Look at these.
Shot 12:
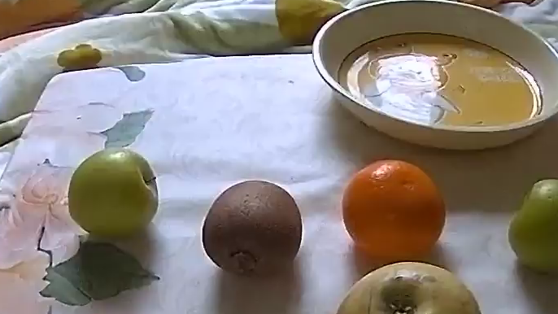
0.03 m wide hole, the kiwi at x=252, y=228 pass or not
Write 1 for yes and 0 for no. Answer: 0
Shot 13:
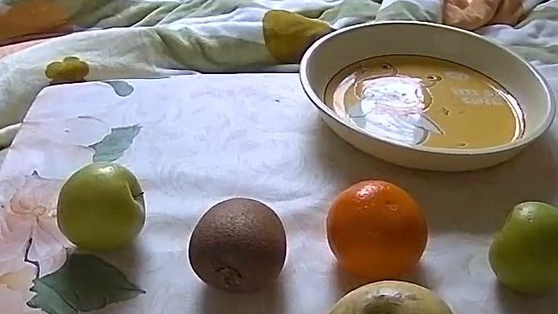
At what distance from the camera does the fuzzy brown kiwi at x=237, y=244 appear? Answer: 0.319 m.
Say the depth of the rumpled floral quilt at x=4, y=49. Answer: 0.861 m.
